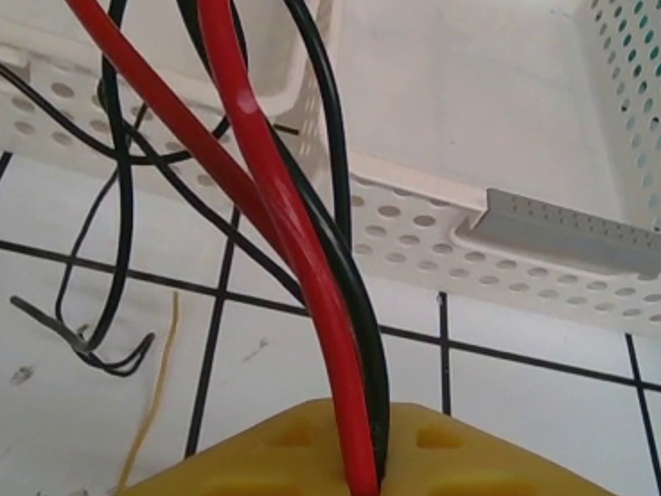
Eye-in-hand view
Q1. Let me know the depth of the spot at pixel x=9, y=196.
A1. About 11.3in from the camera.

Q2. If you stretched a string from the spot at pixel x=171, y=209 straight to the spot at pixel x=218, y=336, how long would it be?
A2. 2.4in or so.

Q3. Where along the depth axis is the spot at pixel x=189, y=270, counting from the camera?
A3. 11.6in from the camera.

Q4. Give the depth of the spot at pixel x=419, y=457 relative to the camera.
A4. 3.1in from the camera.

